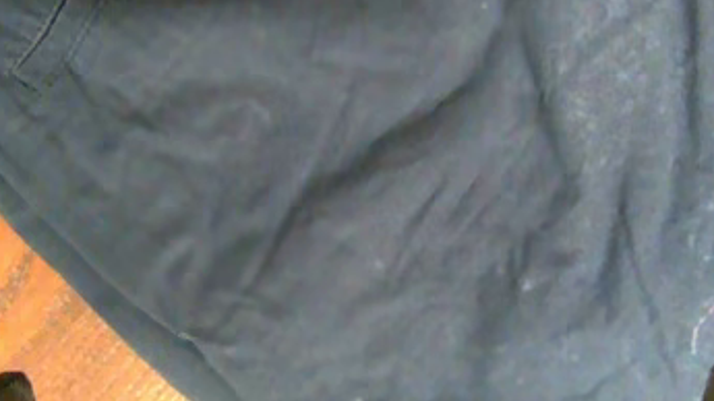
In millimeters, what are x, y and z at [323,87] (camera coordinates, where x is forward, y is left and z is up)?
(246, 12, 42)

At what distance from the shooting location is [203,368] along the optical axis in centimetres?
25.1

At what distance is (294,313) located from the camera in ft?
0.82

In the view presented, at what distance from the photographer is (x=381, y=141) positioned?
0.25 m

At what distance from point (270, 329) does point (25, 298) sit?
0.10 metres

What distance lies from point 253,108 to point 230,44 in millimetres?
24

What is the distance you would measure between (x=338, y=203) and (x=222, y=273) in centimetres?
5.0

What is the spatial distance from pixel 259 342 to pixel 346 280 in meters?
0.04

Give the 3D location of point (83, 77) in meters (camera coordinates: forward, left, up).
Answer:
(0.242, 0.099, 0.045)

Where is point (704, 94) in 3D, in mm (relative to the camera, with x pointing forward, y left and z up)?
(248, -130, 40)

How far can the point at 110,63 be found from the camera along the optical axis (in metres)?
0.24

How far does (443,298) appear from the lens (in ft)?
0.83

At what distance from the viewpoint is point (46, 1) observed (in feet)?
0.78

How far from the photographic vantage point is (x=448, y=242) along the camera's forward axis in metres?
0.25

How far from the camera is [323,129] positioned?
248mm

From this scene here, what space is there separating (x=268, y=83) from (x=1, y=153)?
0.10 meters

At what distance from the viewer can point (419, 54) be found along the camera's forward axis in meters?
0.24

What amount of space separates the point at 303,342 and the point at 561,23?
151 mm
